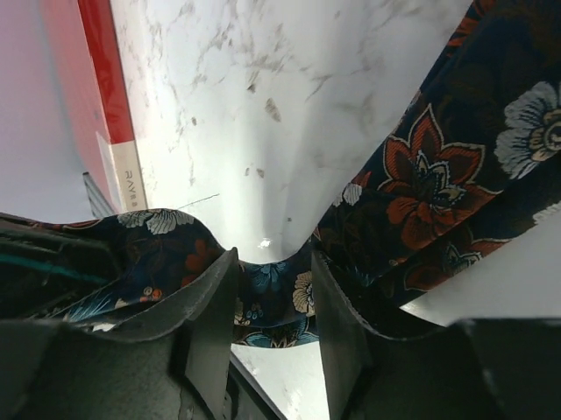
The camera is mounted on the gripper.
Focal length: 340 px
point [341, 36] distance to camera (cm): 11.1
point [534, 234] to point [341, 36] dist (cm): 8.1
point [96, 282] depth from viewpoint (cm): 10.6
